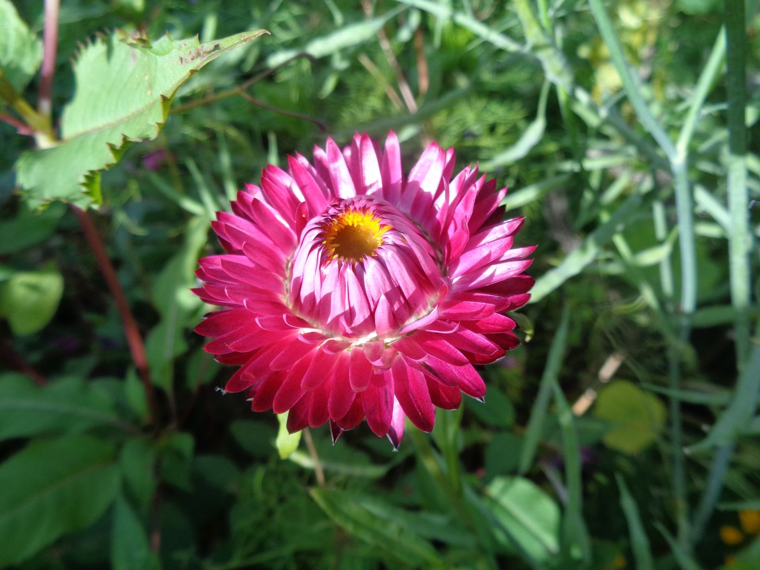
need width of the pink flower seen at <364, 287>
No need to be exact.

Probably around 5 cm.

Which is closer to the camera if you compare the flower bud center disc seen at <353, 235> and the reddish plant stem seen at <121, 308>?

The flower bud center disc, it seems.

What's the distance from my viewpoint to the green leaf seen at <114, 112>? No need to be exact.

The green leaf seen at <114, 112> sits about 12 cm away.

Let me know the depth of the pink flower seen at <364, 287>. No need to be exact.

The pink flower seen at <364, 287> sits about 11 cm away.

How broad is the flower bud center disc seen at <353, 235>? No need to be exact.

1 cm, roughly.

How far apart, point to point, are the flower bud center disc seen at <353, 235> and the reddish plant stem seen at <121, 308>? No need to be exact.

My estimate is 8 cm.

